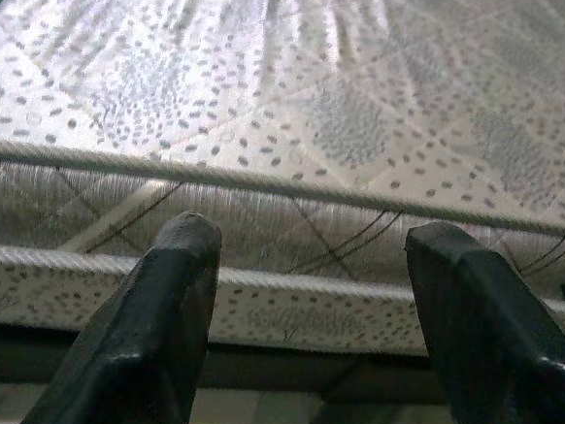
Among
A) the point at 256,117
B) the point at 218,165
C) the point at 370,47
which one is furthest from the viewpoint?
the point at 370,47

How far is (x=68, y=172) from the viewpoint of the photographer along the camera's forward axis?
24.8cm

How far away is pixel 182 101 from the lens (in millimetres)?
303

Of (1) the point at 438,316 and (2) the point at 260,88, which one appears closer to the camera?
(1) the point at 438,316

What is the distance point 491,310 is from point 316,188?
21.2cm

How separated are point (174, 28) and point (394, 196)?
0.821ft

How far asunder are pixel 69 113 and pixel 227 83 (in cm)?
12.0

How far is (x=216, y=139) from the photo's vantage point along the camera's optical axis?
28.5 centimetres

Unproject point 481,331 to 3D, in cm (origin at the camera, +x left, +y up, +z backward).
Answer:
(-3.3, -2.0, -6.5)

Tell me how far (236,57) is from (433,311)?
318 mm

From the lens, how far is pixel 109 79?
0.996 feet

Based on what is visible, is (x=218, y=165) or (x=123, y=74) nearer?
(x=218, y=165)

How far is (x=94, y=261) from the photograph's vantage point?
0.897 feet

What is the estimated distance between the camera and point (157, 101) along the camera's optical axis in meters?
0.297

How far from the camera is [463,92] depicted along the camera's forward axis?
15.51 inches

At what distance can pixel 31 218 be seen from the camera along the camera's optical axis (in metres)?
0.254

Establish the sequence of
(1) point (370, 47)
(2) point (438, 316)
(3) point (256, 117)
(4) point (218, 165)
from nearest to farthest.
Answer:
1. (2) point (438, 316)
2. (4) point (218, 165)
3. (3) point (256, 117)
4. (1) point (370, 47)

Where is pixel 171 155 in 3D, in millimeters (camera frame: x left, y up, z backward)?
(75, 38, -267)

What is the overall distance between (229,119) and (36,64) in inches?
5.93

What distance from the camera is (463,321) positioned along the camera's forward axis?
0.071 metres

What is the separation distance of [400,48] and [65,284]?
390 millimetres

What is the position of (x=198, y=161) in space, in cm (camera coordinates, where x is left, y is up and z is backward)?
(5.7, 3.4, -26.9)

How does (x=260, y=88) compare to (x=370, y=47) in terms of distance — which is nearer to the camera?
(x=260, y=88)
